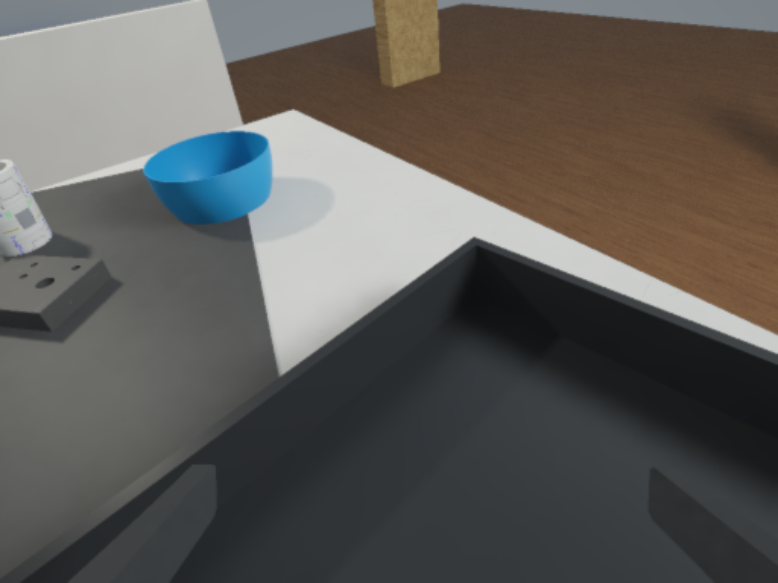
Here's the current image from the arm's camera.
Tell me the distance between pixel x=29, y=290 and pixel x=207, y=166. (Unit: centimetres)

20.1 cm

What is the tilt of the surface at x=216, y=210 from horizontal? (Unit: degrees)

73 degrees

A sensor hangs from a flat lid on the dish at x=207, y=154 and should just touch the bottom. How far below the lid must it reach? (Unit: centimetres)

3.7 cm

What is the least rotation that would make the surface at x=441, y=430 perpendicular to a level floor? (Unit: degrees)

90 degrees

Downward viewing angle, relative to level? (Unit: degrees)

38 degrees

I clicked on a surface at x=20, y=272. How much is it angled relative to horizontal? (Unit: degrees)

0 degrees

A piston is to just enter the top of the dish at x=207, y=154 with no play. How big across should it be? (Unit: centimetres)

10.5 cm

